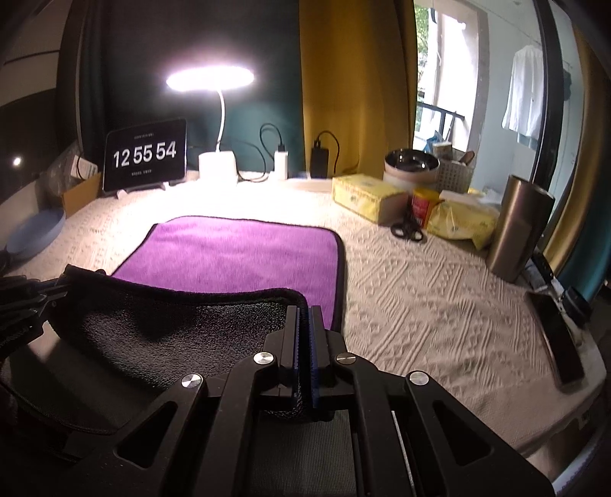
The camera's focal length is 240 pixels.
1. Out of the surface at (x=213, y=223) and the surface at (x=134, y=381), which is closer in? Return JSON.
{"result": "surface at (x=134, y=381)"}
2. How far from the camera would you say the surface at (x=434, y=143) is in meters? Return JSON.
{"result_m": 0.432}
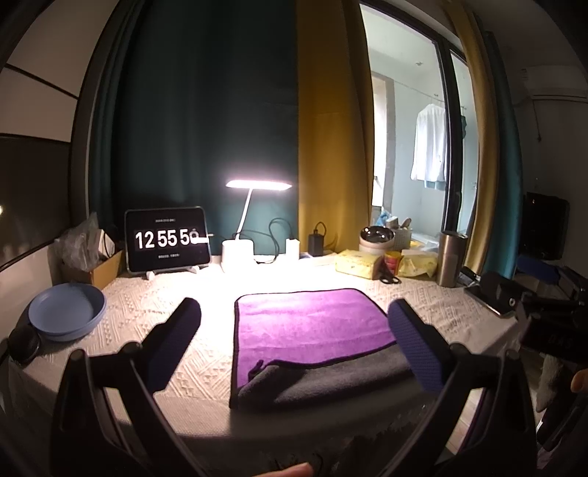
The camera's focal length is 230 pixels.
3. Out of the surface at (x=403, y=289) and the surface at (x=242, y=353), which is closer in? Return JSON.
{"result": "surface at (x=242, y=353)"}
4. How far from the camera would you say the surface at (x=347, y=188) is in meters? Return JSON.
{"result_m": 0.716}
